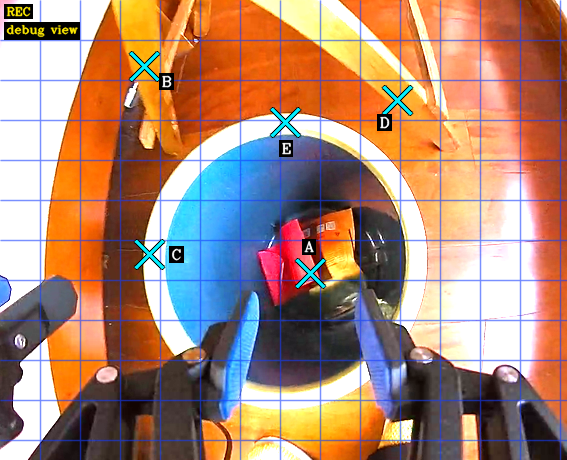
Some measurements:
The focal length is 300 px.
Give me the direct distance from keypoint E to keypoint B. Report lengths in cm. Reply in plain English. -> Straight-line distance, keypoint E to keypoint B: 17.3 centimeters.
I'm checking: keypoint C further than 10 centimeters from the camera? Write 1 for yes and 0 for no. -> 1
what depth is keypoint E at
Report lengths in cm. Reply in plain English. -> The camera sees keypoint E at a depth of 24.4 centimeters.
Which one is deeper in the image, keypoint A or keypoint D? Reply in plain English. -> Of keypoint D and keypoint A, the more remote from the camera is keypoint A.
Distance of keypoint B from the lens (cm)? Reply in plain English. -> In this image, the depth of keypoint B is roughly 26.0 centimeters.
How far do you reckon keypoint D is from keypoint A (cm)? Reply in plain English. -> The real-world distance between keypoint D and keypoint A is approximately 24.1 centimeters.
